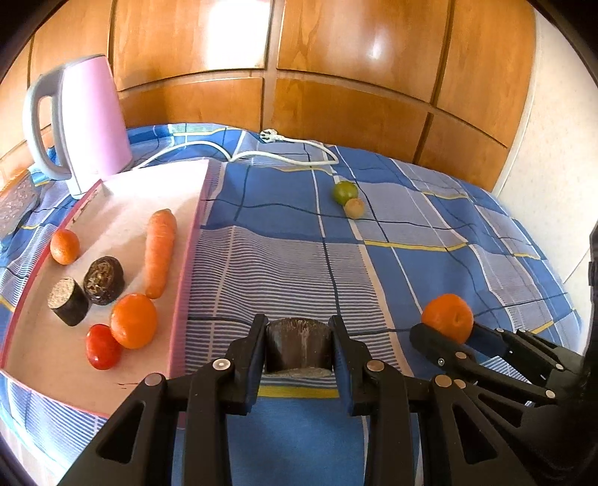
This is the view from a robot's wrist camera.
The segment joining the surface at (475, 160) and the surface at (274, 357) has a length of 29.0 inches.
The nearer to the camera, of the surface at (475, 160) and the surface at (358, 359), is the surface at (358, 359).
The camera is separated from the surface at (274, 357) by 3.6 inches.
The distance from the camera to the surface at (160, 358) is 4.7 inches.
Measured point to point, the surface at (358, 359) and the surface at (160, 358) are 4.8 inches apart.
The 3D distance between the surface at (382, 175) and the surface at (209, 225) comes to 11.8 inches.
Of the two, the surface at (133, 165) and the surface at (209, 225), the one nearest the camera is the surface at (209, 225).
